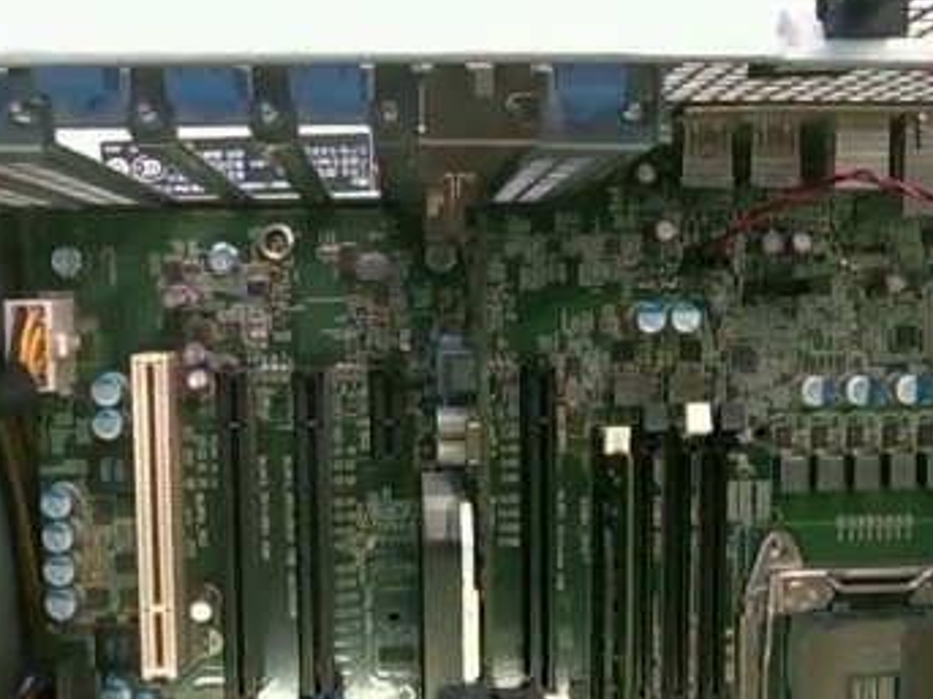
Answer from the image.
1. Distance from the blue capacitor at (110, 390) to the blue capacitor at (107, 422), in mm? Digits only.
9
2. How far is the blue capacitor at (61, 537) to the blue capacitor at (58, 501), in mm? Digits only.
9
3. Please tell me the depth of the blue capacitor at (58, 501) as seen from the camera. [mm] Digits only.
283
